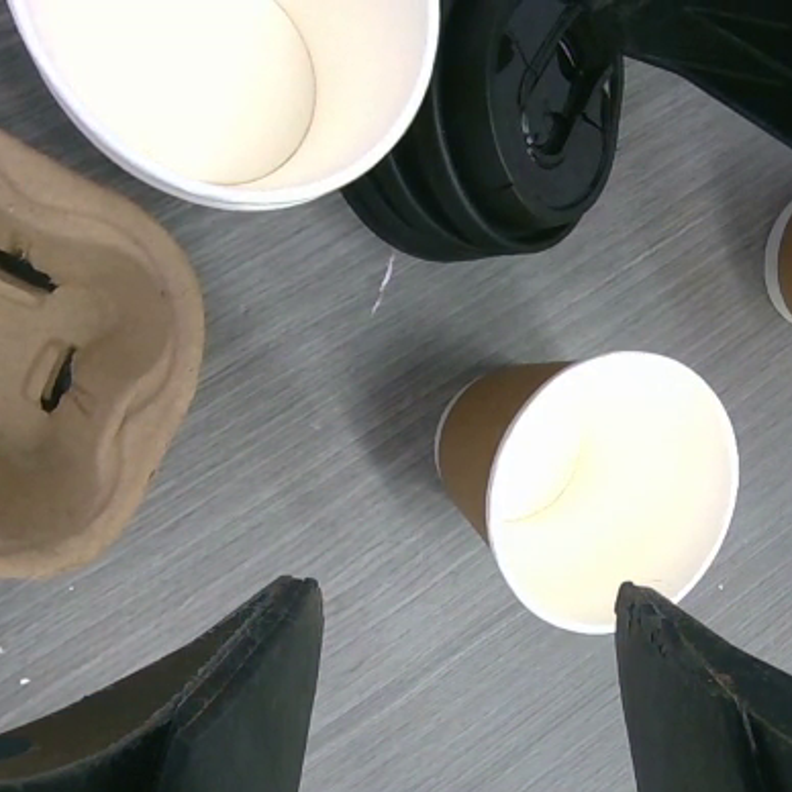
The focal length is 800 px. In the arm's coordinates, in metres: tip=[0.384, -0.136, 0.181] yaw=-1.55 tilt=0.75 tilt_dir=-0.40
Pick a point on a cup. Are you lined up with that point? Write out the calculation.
Cup: pixel (592, 470)
Going straight down, the gripper lands at: (314, 459)
Error right in the picture ~ 0.108 m
Error up in the picture ~ -0.008 m
Picture right, in the arm's axes = (cos(yaw), sin(yaw)) = (cos(-1.55), sin(-1.55)) = (0.021, -1.000)
Picture up, in the arm's axes = (-sin(yaw), cos(yaw)) = (1.000, 0.021)
Move = error right * picture right + error up * picture up = 0.108 * (0.021, -1.000) + (-0.008) * (1.000, 0.021) = (-0.006, -0.108) m
Goal = tip + move = (0.384, -0.136) + (-0.006, -0.108) = (0.378, -0.244) m
Distance to move = sqrt((-0.006)**2 + (-0.108)**2) = 0.108 m
Lined up (within 0.02 m)? 0.108 >= 0.02, so no
